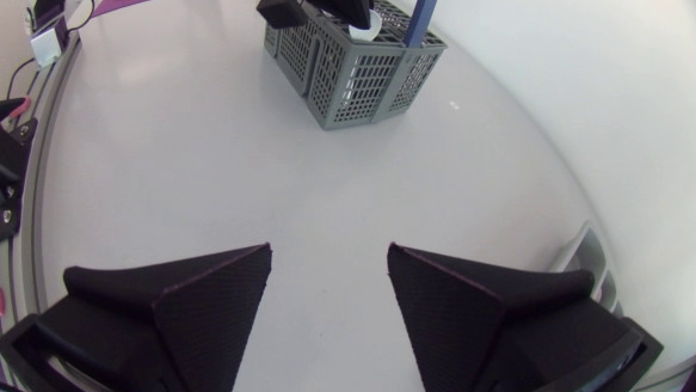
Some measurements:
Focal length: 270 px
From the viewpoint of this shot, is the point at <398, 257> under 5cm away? No
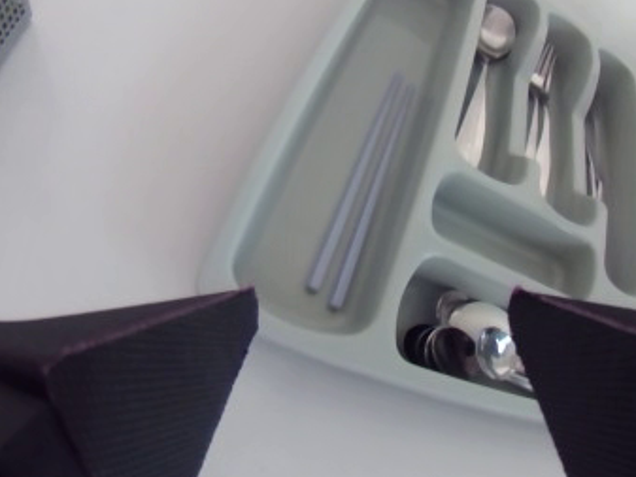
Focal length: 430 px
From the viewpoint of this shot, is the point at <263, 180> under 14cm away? No
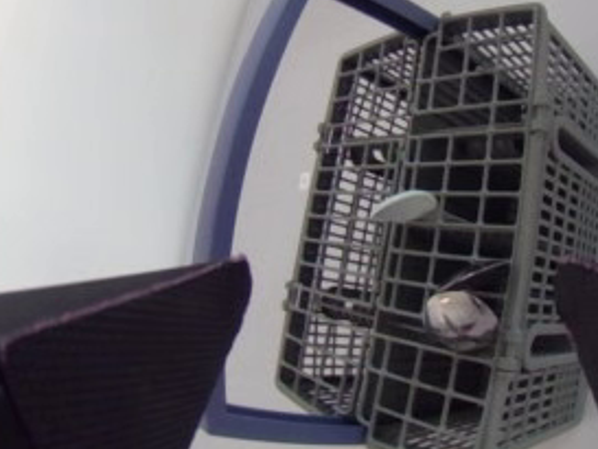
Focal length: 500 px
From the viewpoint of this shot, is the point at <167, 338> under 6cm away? No
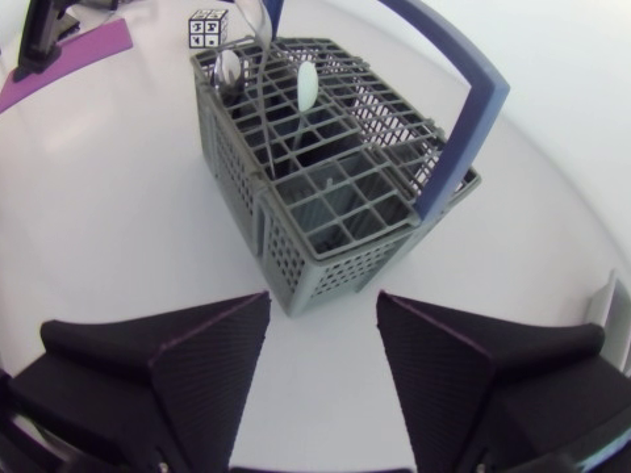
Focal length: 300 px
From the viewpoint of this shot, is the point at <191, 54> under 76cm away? Yes
